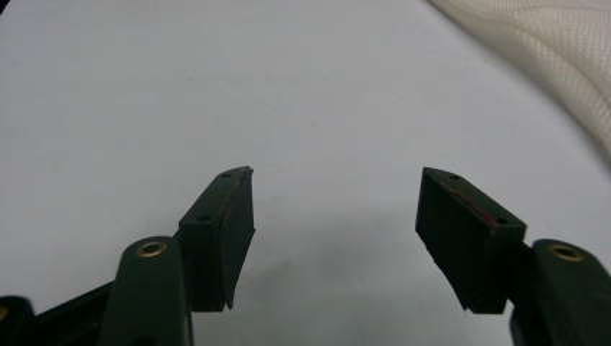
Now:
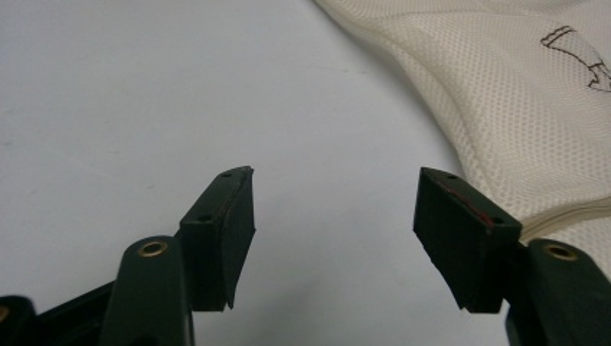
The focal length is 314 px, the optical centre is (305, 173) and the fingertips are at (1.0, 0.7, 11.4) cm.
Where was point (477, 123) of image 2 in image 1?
out of view
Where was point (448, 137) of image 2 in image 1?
[589, 127]
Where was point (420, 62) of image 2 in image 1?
[554, 50]
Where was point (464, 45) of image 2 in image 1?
[606, 32]
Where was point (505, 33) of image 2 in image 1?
out of view
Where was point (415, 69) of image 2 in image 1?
[549, 56]
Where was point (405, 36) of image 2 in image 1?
[539, 25]
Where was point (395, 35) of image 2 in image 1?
[528, 25]
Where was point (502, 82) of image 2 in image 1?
out of view
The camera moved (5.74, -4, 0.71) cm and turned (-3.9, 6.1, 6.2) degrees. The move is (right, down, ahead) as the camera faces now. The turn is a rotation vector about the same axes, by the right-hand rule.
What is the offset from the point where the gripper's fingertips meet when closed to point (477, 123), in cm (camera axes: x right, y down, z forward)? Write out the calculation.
Same point in image 1: out of view, so can't triangulate
Estimated depth ≈ 20.4 cm
Right of the camera = (x - centre x) × depth / focal length = (477 - 305) × 20.4 / 314 = 11.2 cm
Down from the camera = (y - centre y) × depth / focal length = (123 - 173) × 20.4 / 314 = -3.2 cm
Offset = (right, down, depth) - fingertips = (11.2, -3.2, 20.4) - (1.0, 0.7, 11.4) = (10.2, -3.9, 9.0) cm
Between the fingers? no
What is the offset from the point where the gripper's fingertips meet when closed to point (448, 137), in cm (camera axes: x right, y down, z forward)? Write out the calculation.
Same point in image 1: (589, 127)
Lens distortion: small
Without the rotation = (589, 127) rotated by (3.9, -6.1, -6.2) degrees = (530, 83)
Disparity in x = 530 - 448 = 82 px
Pixels from centre = 530 - 305 = 225 px
Depth = (focal length × move right - pixels from centre × move ahead) / disparity = (314 × 5.74 - 225 × 0.71) / 82 = (1802.36 - 159.75) / 82 = 1642.61 / 82 = 20.0 cm
Right of the camera = (x - centre x) × depth / focal length = (448 - 305) × 20.0 / 314 = 9.1 cm
Down from the camera = (y - centre y) × depth / focal length = (137 - 173) × 20.0 / 314 = -2.3 cm
Offset = (right, down, depth) - fingertips = (9.1, -2.3, 20.0) - (1.0, 0.7, 11.4) = (8.1, -3.0, 8.6) cm
Between the fingers? no
